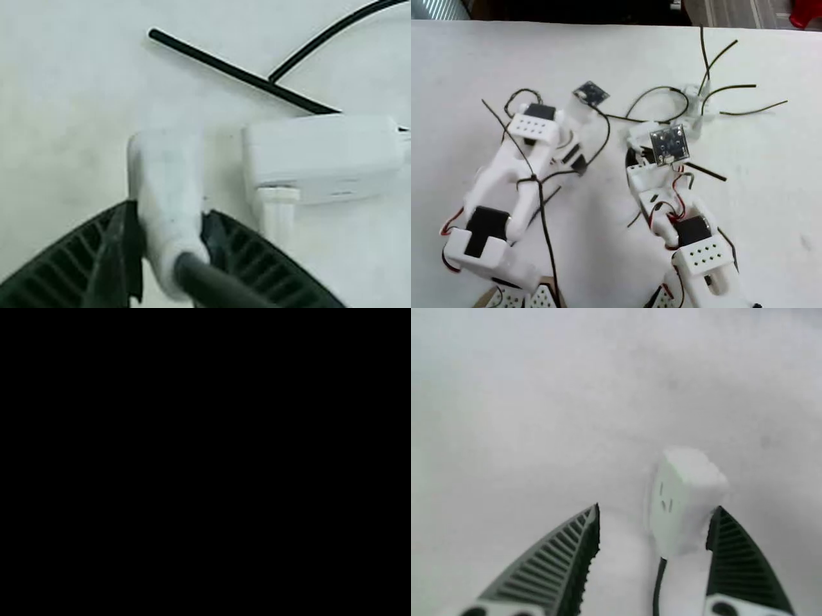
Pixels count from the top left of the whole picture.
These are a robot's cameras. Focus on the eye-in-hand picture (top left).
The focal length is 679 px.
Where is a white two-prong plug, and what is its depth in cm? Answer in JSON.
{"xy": [159, 188], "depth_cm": 13.6}
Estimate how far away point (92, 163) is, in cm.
24.9
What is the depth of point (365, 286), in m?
0.218
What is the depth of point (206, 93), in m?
0.263
